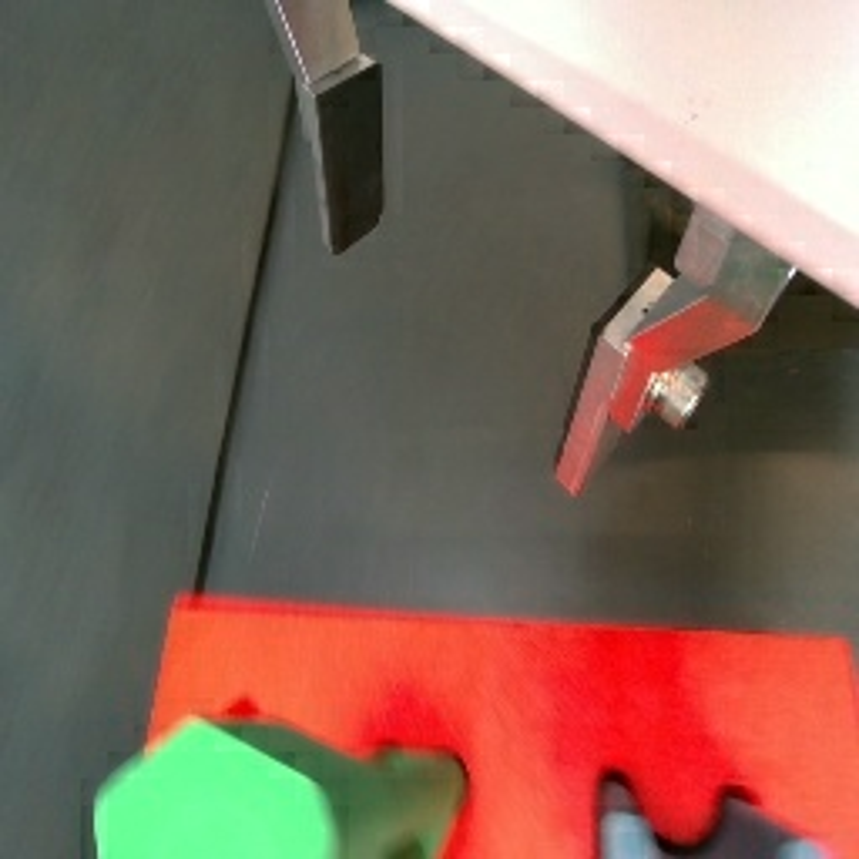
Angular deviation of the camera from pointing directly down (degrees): 27 deg
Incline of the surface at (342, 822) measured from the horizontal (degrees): 86 deg
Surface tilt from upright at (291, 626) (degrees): 89 deg
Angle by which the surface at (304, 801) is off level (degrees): 9 deg
